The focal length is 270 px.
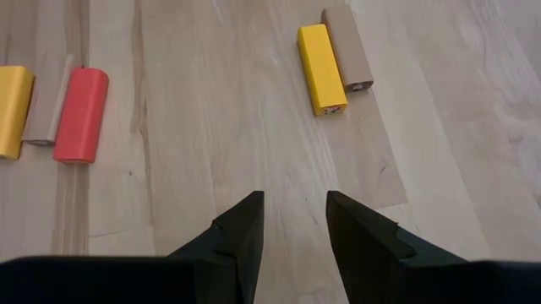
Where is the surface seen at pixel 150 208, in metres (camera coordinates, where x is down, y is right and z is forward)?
(0.040, -0.090, 0.202)

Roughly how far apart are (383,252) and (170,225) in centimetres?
17.1

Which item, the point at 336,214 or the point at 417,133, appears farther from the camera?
the point at 417,133

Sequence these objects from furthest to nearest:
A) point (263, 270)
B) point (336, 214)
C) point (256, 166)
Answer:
point (256, 166), point (263, 270), point (336, 214)

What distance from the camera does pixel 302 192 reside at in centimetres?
20.4

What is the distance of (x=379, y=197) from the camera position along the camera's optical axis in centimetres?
20.3

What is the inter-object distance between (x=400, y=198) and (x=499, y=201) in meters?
0.074

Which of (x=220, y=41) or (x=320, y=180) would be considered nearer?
(x=320, y=180)

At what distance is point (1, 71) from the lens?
0.710ft

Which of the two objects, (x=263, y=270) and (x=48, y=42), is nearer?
(x=263, y=270)

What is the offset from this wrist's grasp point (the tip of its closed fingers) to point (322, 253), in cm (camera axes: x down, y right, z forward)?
(5.2, 2.5, 8.3)

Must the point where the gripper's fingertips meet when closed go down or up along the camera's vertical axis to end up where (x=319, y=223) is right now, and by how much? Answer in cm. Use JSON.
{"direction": "down", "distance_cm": 3.2}

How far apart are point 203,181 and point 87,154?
89 mm

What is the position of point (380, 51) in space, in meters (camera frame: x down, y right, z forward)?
(-0.089, 0.095, 0.237)

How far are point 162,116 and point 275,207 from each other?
0.116 metres

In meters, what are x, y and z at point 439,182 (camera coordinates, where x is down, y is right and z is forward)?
(0.022, 0.127, 0.206)

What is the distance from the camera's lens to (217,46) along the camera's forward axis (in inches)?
9.42

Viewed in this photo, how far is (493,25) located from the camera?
0.243 metres

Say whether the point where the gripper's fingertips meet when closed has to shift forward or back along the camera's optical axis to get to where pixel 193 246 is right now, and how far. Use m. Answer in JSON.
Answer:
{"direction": "back", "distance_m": 0.047}

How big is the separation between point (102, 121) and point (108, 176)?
4.7 cm

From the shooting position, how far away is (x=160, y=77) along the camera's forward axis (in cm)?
23.1

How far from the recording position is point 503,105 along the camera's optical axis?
0.730 feet

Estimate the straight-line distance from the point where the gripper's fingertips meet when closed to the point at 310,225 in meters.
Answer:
0.096

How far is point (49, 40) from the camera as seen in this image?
0.793 ft

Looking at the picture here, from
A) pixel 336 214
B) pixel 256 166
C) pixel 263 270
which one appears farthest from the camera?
pixel 256 166

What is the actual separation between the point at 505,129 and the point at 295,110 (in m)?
0.169

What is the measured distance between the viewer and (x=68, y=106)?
0.207 m
